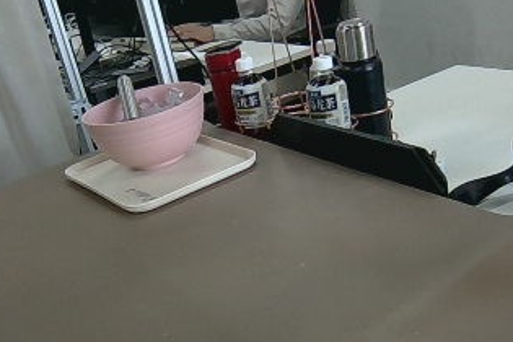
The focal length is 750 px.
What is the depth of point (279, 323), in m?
0.714
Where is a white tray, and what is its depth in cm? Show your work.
Pixel: (137, 191)
Endpoints: (89, 188), (255, 158)
Span in the image = sqrt((255 - 89)**2 + (188 - 158)**2) = 169 px
Actual span ~ 26.8 cm
Depth = focal length * actual span / span in the image = 750 * 26.8 / 169 = 118.9 cm
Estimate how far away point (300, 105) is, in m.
1.287
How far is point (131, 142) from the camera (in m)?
1.133
